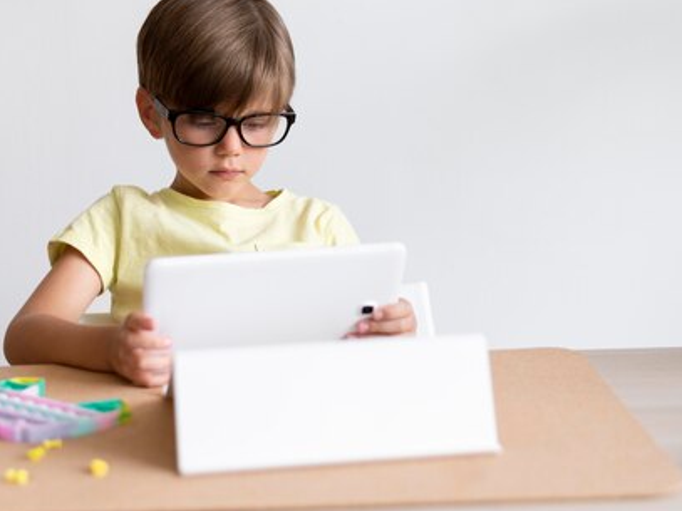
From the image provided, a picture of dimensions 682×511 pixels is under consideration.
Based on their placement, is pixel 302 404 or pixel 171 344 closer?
pixel 302 404

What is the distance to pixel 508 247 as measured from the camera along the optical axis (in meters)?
2.10

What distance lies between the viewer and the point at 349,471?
835 mm

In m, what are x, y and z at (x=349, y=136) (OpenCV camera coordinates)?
(0.01, -0.20, 2.05)

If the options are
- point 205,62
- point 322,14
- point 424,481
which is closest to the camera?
point 424,481

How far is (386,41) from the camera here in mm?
2025

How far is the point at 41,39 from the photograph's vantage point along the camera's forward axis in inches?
79.3

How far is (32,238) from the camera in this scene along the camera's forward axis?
2.07 m

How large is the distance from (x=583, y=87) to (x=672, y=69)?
157 millimetres

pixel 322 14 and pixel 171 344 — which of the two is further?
pixel 322 14

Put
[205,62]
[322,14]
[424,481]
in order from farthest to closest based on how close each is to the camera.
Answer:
[322,14] > [205,62] > [424,481]

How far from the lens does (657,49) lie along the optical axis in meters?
2.03

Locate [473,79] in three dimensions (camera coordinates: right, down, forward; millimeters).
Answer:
(225, -299, 2038)

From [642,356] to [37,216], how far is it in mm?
1215

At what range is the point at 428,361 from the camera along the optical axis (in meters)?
0.86

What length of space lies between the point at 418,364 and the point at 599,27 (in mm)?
1312

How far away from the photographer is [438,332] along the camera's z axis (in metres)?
2.10

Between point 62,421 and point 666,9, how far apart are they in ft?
4.73

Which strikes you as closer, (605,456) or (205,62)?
(605,456)

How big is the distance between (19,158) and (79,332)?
0.99 metres

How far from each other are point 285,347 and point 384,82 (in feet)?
4.08

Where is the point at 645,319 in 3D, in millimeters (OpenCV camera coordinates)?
(542, 113, 2128)

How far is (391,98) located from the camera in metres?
2.04
